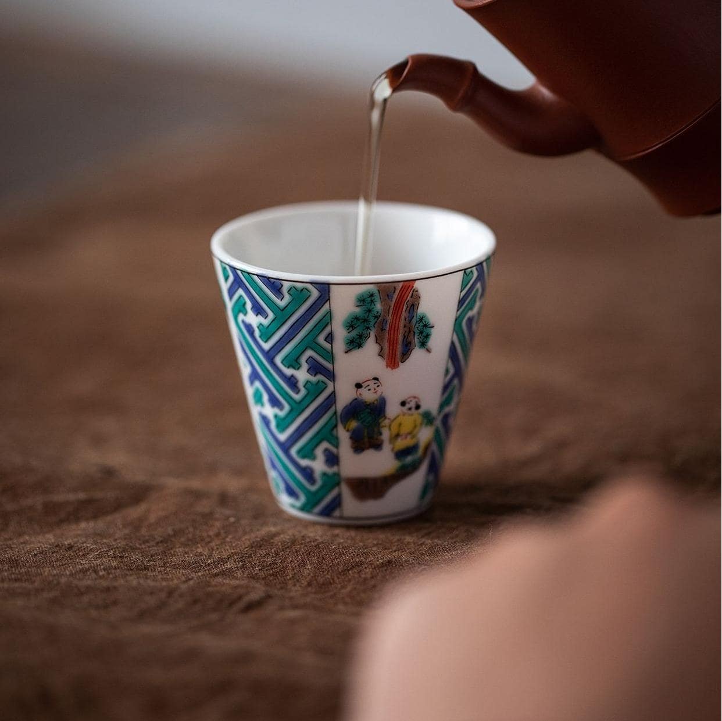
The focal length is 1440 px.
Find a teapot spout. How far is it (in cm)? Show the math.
Pixel: (499, 104)
Endpoints: (393, 65), (597, 145)
Size in the image = √((597 − 393)² + (145 − 65)²) = 219 px
True size ≈ 5.0 cm
Depth = focal length × true size ÷ size in the image = 1440 × 5.0 ÷ 219 = 32.9 cm
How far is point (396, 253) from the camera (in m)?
0.37
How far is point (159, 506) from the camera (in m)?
0.34
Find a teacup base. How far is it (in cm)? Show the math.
Pixel: (360, 520)
Endpoints: (283, 509), (427, 508)
Size in the image = √((427 − 283)² + (509 − 508)²) = 144 px
True size ≈ 3.4 cm
Depth = focal length × true size ÷ size in the image = 1440 × 3.4 ÷ 144 = 34.0 cm
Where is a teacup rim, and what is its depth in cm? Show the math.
Pixel: (340, 278)
Endpoints: (210, 243), (494, 247)
Size in the image = √((494 − 210)² + (247 − 243)²) = 284 px
True size ≈ 6.4 cm
Depth = focal length × true size ÷ size in the image = 1440 × 6.4 ÷ 284 = 32.5 cm
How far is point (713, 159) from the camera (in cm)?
32.8
